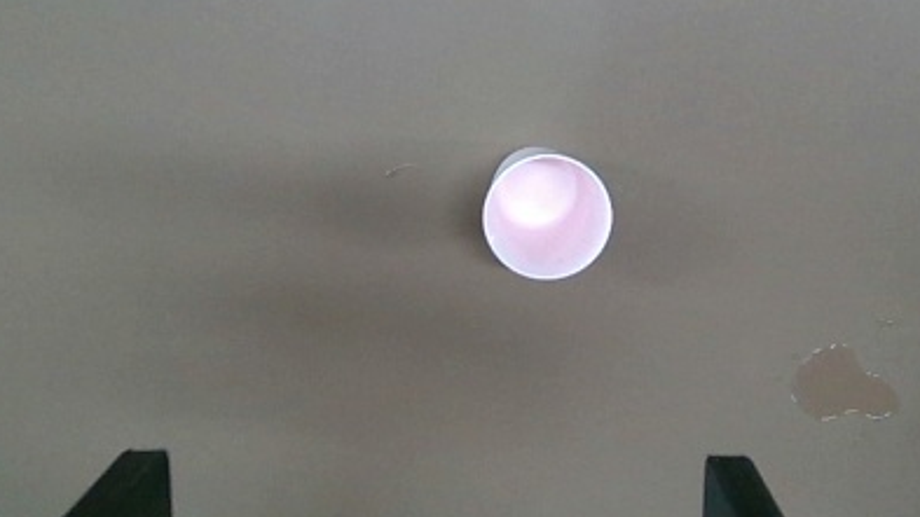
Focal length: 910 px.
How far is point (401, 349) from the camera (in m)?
0.633
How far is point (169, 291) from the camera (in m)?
0.612
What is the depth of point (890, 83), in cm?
63.2
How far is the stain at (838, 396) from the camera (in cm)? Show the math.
True size: about 4.8 cm
Edges: (819, 418), (864, 370)
Size in the image = sqrt((864 - 819)^2 + (418 - 370)^2) = 66 px
Distance = focal length * true size / size in the image = 910 * 4.8 / 66 = 66.2 cm
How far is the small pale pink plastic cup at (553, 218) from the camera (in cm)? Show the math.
True size: about 8.3 cm
Edges: (486, 196), (606, 236)
Size in the image = sqrt((606 - 486)^2 + (236 - 196)^2) = 126 px
Distance = focal length * true size / size in the image = 910 * 8.3 / 126 = 59.9 cm
